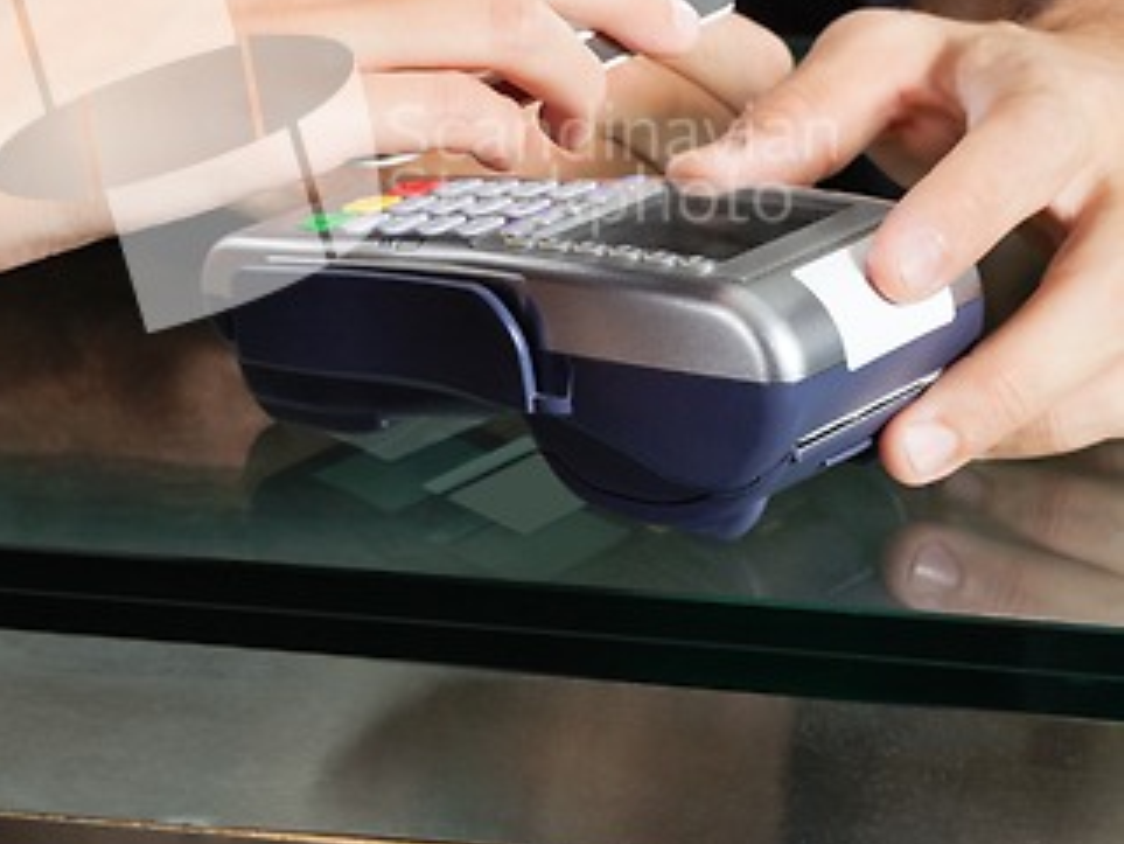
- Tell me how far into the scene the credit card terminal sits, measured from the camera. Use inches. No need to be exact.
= 32
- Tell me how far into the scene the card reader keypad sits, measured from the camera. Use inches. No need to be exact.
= 34
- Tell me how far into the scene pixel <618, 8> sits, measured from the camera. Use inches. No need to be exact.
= 37
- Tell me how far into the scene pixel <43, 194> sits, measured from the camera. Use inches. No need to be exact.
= 36
